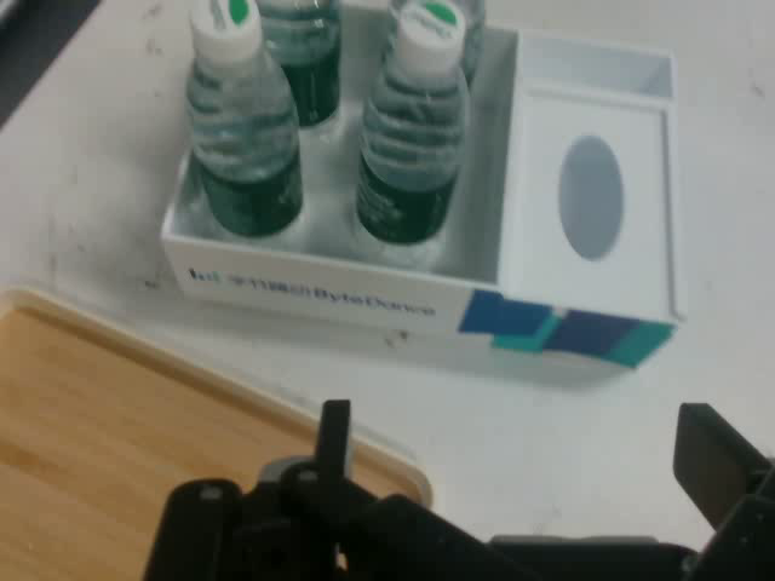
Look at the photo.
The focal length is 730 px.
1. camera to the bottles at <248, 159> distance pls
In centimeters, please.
38.6 centimeters.
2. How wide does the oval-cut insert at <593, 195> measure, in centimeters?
3.8 centimeters.
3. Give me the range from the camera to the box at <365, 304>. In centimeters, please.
44.5 centimeters.
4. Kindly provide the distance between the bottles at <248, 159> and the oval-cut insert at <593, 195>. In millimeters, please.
204 millimeters.
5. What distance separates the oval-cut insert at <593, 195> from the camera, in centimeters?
44.0 centimeters.
